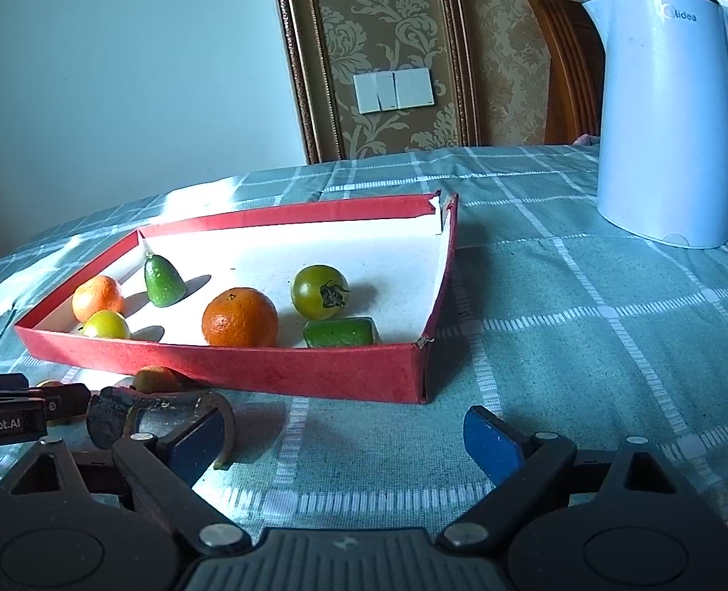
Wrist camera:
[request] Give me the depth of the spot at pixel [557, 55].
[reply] 83.0 cm.
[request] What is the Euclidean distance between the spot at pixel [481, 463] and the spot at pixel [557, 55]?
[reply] 106.1 cm.
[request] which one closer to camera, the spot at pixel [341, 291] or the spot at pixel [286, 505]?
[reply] The spot at pixel [286, 505].
